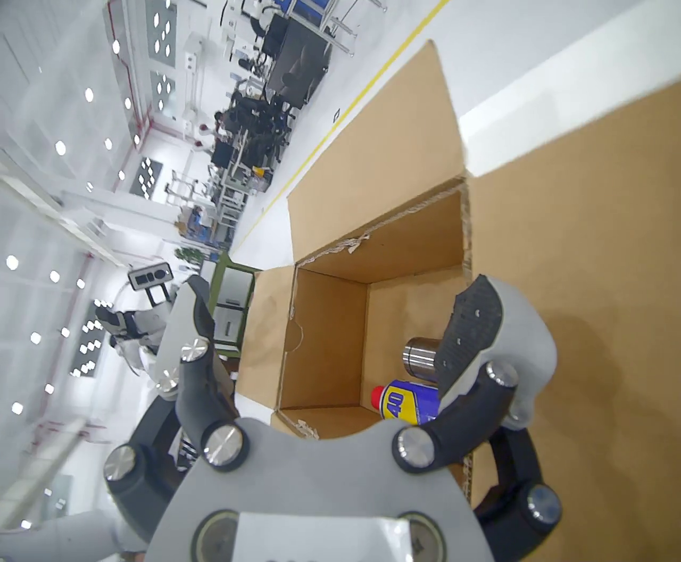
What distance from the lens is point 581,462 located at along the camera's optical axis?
0.091m

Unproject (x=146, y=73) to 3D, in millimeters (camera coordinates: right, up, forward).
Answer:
(-3504, 3814, 4541)

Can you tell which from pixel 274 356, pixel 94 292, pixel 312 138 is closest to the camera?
pixel 274 356

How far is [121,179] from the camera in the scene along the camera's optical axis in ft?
17.191

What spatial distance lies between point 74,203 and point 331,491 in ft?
20.927

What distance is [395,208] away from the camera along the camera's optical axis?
0.227 m

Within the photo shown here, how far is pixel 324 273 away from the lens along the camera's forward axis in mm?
429

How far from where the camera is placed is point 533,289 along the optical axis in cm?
12.2

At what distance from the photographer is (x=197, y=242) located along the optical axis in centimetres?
504.1

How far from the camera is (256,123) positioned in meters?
3.757

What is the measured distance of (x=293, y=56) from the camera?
117.17 inches

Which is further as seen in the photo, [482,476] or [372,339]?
[372,339]

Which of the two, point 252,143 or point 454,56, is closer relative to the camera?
point 454,56

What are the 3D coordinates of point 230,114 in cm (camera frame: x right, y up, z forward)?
(-148.4, 233.4, 365.8)

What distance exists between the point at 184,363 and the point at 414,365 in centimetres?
28.0

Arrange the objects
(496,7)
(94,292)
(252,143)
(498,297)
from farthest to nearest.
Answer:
(94,292)
(252,143)
(496,7)
(498,297)

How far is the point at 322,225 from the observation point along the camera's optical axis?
13.52 inches

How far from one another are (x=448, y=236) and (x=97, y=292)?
22.640ft

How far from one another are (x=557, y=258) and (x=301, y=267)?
1.108 feet

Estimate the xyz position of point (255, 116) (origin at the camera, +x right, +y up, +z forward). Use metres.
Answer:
(-1.132, 2.323, 3.718)

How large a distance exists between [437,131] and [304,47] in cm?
377.4
